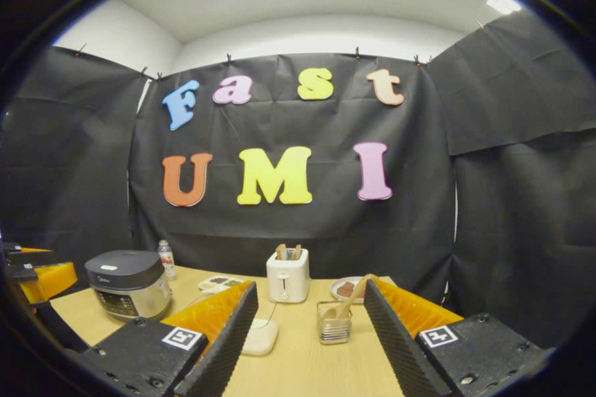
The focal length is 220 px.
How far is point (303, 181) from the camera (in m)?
1.001
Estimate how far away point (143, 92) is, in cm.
92.5
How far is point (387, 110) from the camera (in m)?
1.009
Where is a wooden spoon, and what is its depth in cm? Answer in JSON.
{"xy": [339, 310], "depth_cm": 44.8}
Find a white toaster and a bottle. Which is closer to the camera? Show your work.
White toaster: pixel (288, 273), depth ≈ 64.0 cm
Bottle: pixel (166, 254), depth ≈ 72.4 cm
Depths: 64.0 < 72.4
Closer: white toaster
